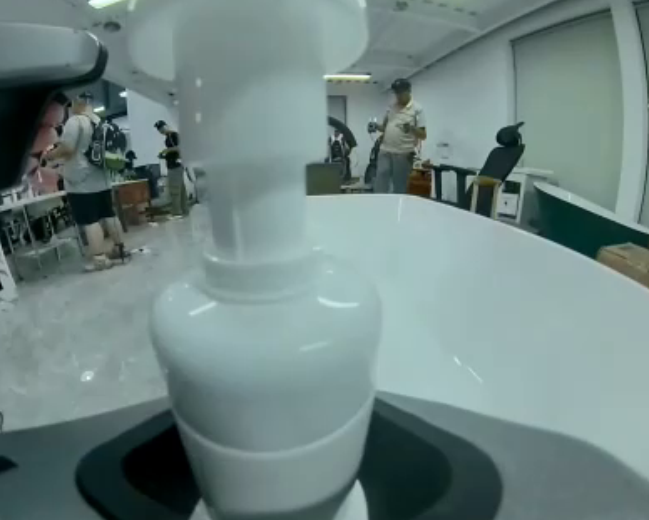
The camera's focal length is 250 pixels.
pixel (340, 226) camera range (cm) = 134
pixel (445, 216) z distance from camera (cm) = 101
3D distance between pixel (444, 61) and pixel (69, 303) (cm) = 610
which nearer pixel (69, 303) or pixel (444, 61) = pixel (69, 303)
